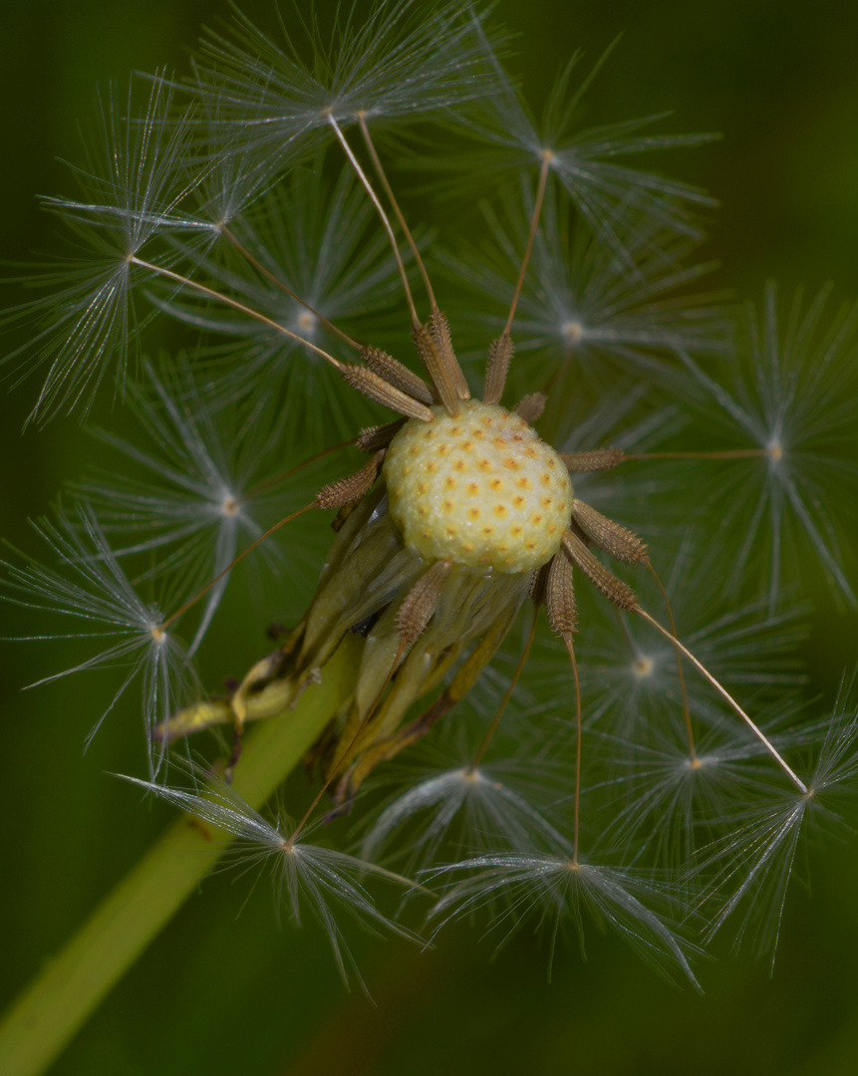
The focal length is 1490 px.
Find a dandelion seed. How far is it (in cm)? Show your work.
Location: (291, 863)
Endpoints: (119, 775), (420, 941)
Size in the image = √((420 - 119)² + (941 - 775)²) = 344 px
Actual size ≈ 1.1 cm
Depth = focal length × actual size / size in the image = 1490 × 1.1 / 344 = 4.8 cm
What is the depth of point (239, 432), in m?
0.059
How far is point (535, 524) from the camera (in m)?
0.043
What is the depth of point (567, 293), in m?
0.061
